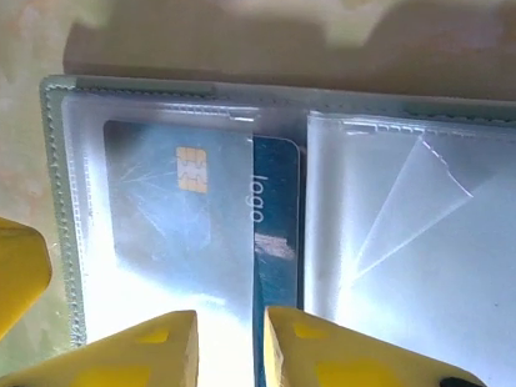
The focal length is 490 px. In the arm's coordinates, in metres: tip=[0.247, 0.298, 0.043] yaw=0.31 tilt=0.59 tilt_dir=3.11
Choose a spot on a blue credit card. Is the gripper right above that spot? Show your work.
Blue credit card: at (275, 204)
Going straight down, the gripper lands at: (285, 276)
Error right in the picture ≈ -0.003 m
Error up in the picture ≈ 0.018 m
Picture right, in the arm's axes = (cos(yaw), sin(yaw)) = (cos(0.31), sin(0.31)) = (0.952, 0.305)
Picture up, in the arm's axes = (-sin(yaw), cos(yaw)) = (-0.305, 0.952)
Move = error right × picture right + error up × picture up = -0.003 × (0.952, 0.305) + 0.018 × (-0.305, 0.952) = (-0.008, 0.016) m
Goal = tip + move = (0.247, 0.298) + (-0.008, 0.016) = (0.239, 0.314) m
Distance to move = √((-0.008)² + 0.016²) = 0.018 m
Lined up (within 0.02 m)? 0.018 < 0.02, so yes
